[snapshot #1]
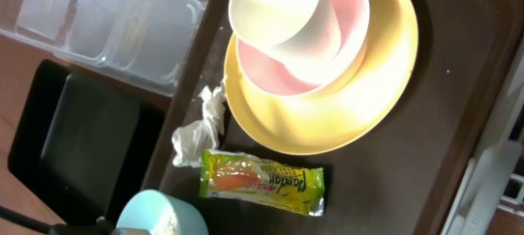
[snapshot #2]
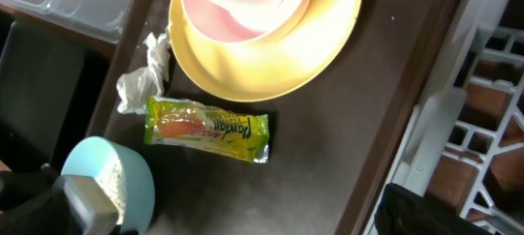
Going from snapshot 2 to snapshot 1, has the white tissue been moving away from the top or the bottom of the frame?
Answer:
the top
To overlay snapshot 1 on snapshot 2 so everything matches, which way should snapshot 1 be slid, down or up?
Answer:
up
